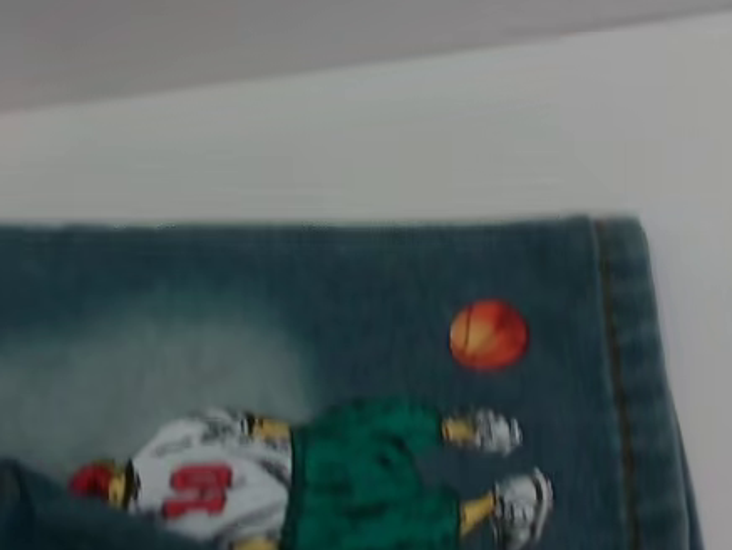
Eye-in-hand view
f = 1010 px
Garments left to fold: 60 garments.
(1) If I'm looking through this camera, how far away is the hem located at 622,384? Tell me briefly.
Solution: The range from the camera to the hem located at 622,384 is 0.325 m.
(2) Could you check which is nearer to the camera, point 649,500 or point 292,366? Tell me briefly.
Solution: Between point 292,366 and point 649,500, the nearer to the camera turns out to be point 649,500.
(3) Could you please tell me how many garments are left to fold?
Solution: There are 60 garments left to fold.
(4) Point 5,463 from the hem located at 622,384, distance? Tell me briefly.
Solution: A straight line from point 5,463 to the hem located at 622,384 would be 0.204 m long.
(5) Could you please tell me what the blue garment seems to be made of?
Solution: The blue garment seems to be made of denim.
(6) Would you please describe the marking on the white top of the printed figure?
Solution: The white top has bold red characters with dark outlines on it.
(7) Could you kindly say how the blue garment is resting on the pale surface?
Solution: Laid out mostly flat
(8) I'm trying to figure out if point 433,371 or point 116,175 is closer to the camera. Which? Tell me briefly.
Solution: Of point 433,371 and point 116,175, the one in front from the camera's view is point 433,371.
